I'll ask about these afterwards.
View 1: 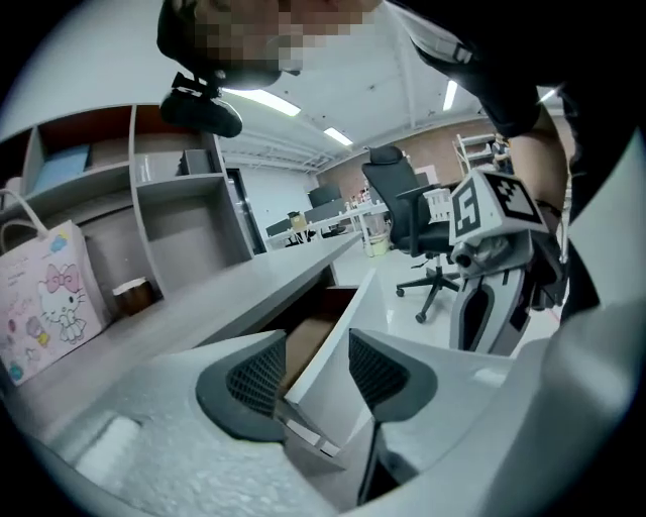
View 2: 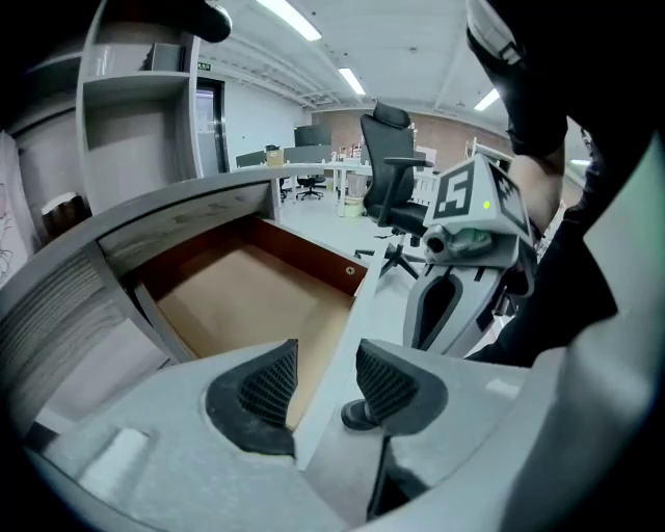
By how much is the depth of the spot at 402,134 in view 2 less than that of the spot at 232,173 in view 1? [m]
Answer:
2.17 meters
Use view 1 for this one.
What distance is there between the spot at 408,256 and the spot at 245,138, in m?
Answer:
~3.43 meters
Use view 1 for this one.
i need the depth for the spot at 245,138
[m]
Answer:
~2.29 meters
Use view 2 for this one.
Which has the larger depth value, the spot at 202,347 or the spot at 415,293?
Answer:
The spot at 415,293
